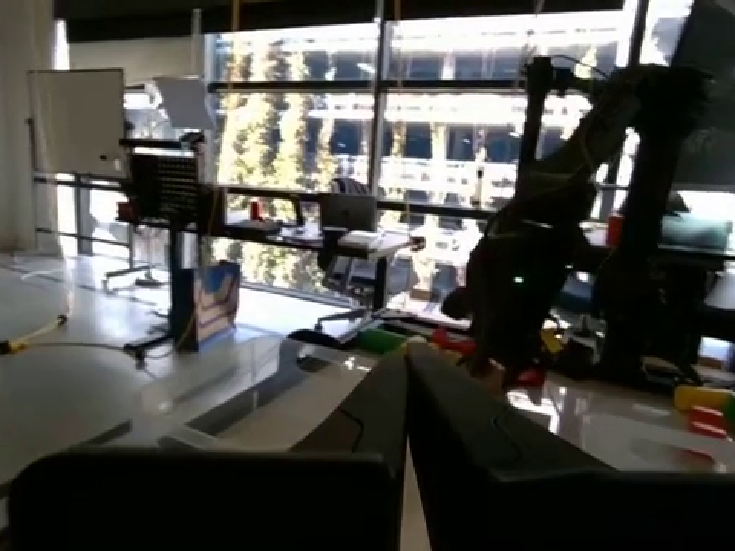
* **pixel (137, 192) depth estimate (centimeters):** 258.5
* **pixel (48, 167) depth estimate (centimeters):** 364.3
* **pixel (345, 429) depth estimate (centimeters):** 6.5
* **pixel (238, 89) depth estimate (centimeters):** 360.6
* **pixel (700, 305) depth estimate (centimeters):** 94.6
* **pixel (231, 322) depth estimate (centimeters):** 327.5
